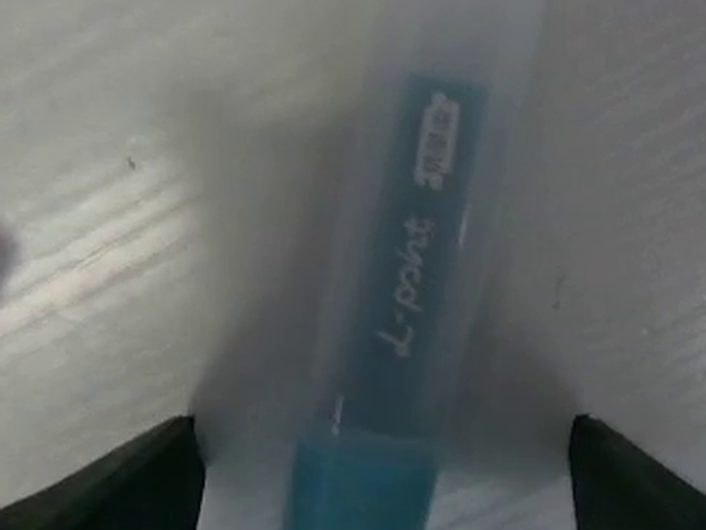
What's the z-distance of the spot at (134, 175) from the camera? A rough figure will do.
roughly 140 millimetres
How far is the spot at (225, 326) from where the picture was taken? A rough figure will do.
roughly 145 millimetres
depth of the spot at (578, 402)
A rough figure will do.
roughly 145 millimetres
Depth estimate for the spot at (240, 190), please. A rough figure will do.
roughly 140 millimetres
